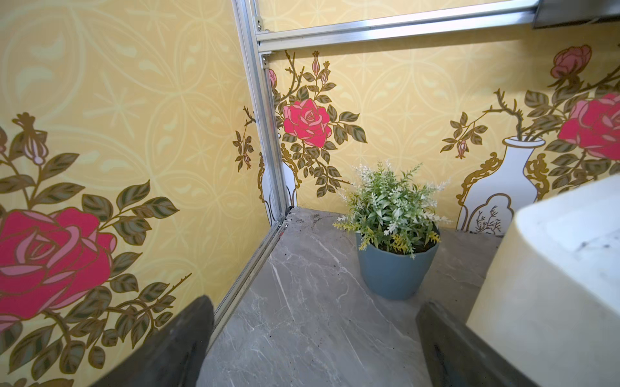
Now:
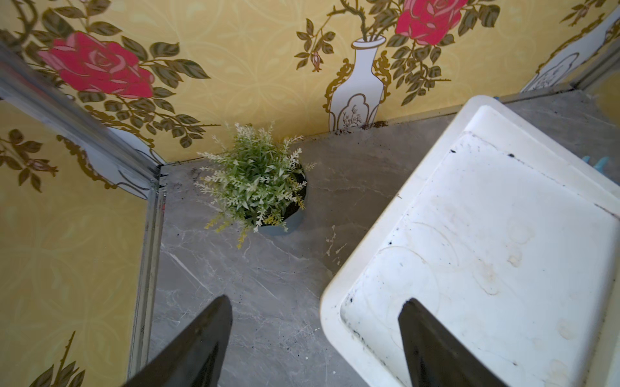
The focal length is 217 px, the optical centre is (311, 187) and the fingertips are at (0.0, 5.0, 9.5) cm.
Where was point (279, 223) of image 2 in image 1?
[407, 250]
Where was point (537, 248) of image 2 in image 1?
out of view
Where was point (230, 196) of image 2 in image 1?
[366, 200]
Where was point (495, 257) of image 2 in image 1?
out of view
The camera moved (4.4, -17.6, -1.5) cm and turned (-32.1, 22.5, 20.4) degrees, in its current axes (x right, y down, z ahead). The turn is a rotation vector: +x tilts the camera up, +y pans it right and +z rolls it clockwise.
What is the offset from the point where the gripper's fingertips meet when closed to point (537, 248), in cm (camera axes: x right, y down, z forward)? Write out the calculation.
Match in image 1: out of view, so can't triangulate
Depth ≈ 20.1 cm
Right of the camera ≈ 20.9 cm
Down from the camera ≈ 5.3 cm
Offset = (right, down, depth) − fingertips = (20.9, 5.3, 20.1) − (0.0, 5.0, 9.5) = (20.9, 0.3, 10.6) cm
Between the fingers? no
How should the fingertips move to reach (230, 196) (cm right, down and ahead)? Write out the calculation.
Match in image 1: (366, 200)
Lens distortion: small
With the camera's turn undone = (366, 200) rotated by (32.1, -22.5, -20.4) degrees = (257, 63)
Disparity in y = 63 − 196 = -133 px
Pixels from centre = 63 − 187 = -124 px
Depth = (focal length × move down − pixels from centre × move ahead) / disparity = (217 × (-17.6) − (-124) × (-1.5)) / (-133) = (-3819.2 − 186) / (-133) = -4005.2 / (-133) = 30.1 cm
Right of the camera ≈ -11.4 cm
Down from the camera ≈ 1.1 cm
Offset = (right, down, depth) − fingertips = (-11.4, 1.1, 30.1) − (0.0, 5.0, 9.5) = (-11.4, -3.9, 20.6) cm
Between the fingers? no
